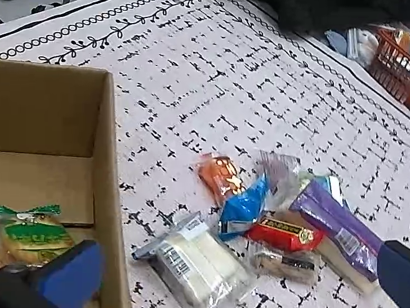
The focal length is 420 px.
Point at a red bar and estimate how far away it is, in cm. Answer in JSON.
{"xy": [283, 232], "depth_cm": 32.5}
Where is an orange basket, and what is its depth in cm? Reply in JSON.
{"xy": [408, 66], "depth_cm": 59.4}
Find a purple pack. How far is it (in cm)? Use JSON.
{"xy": [332, 228], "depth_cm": 33.0}
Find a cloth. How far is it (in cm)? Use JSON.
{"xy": [302, 83], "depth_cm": 51.8}
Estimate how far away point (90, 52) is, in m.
0.425
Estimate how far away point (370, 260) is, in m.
0.326
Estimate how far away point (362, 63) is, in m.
0.645
